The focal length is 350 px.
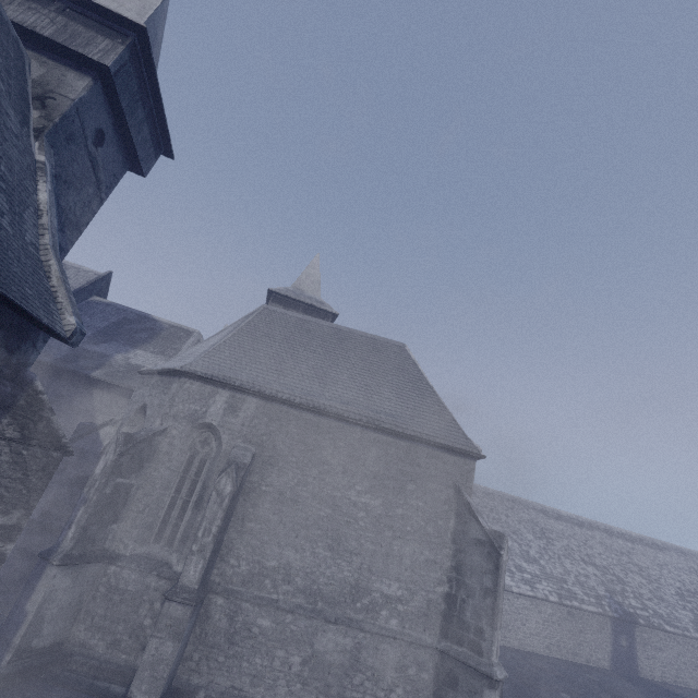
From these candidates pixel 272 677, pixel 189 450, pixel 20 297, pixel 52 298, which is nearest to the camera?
pixel 20 297

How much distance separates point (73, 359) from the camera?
49.6 feet

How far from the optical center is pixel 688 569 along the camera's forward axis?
99.3 feet

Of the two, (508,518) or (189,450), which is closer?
(189,450)

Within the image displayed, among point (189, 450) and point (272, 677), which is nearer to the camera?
point (272, 677)

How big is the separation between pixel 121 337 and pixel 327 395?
12.2m

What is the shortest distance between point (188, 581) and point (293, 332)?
29.9 feet

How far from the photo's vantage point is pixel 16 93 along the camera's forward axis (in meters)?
7.84

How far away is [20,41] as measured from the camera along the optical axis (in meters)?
8.49

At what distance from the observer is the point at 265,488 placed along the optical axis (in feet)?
34.0

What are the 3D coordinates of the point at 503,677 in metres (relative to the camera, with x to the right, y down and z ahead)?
(3.71, 7.90, 8.38)

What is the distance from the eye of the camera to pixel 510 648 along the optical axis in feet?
65.9

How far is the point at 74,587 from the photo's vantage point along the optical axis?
28.1 ft

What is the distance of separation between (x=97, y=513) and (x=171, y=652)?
3790mm

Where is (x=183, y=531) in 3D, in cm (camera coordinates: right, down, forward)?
(-470, 520, 993)

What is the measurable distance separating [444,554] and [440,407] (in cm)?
471

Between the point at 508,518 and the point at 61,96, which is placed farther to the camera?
the point at 508,518

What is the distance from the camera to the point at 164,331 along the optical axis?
62.9ft

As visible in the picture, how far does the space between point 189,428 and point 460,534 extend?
876cm

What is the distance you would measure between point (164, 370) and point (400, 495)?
8657 millimetres

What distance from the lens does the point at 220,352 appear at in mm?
12586

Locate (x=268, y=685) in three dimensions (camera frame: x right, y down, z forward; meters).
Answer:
(-1.98, 8.32, 8.62)

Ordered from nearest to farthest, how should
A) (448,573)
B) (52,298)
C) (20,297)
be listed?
1. (20,297)
2. (52,298)
3. (448,573)
